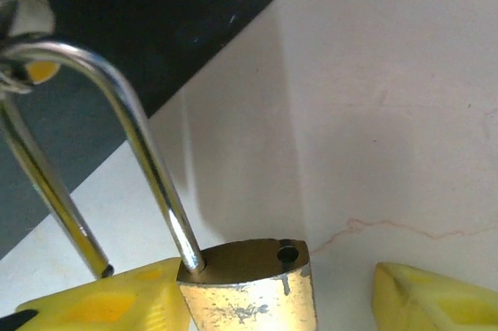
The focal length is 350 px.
how far from the padlock at 248,290 are the gripper tips right now 0.022 meters
how far from the shackle at 28,41 are the gripper tips right now 0.076 meters
